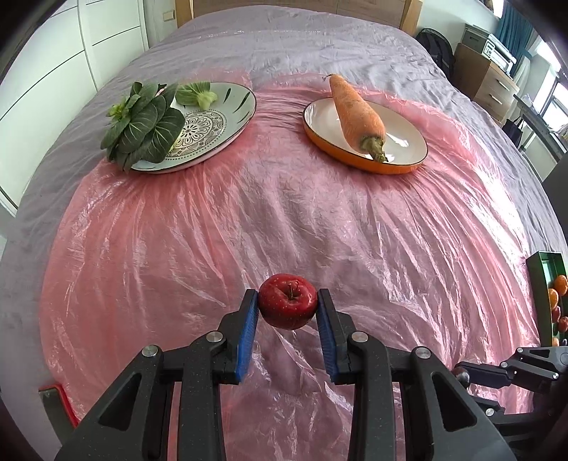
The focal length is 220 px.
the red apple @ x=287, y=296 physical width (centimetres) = 2.9
